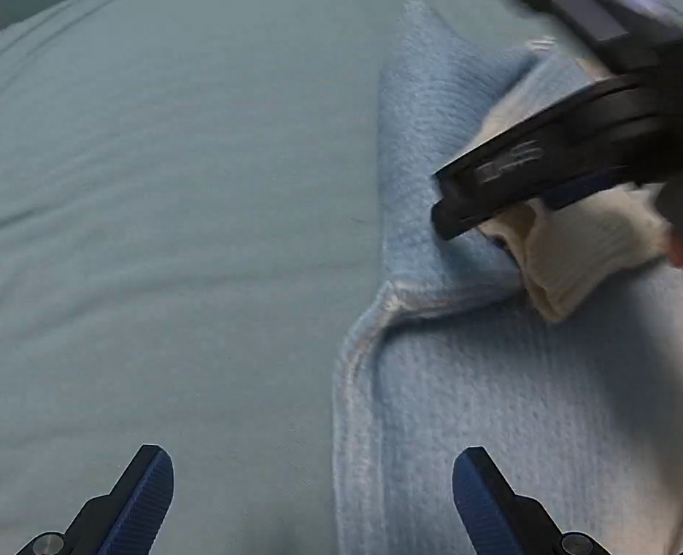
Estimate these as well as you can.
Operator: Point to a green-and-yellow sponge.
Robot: no green-and-yellow sponge in view
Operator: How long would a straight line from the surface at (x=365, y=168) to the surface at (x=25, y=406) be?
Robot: about 28.4cm
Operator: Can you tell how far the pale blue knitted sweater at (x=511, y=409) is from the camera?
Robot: about 21.0cm
